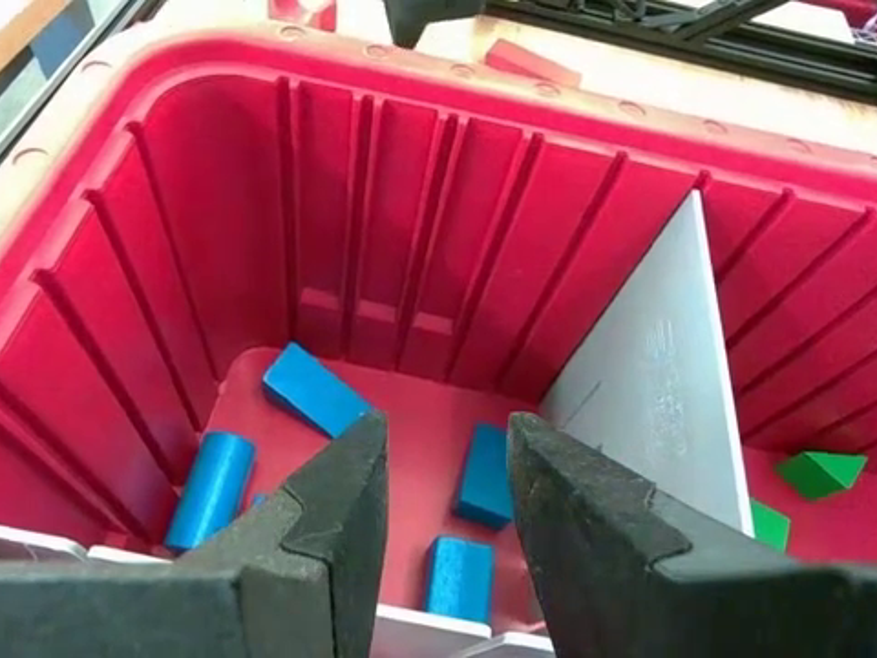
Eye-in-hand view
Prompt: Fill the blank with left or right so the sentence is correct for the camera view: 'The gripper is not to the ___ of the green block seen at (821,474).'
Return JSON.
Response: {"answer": "right"}

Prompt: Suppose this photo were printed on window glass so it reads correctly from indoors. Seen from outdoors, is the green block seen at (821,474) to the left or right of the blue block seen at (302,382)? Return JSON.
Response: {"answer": "left"}

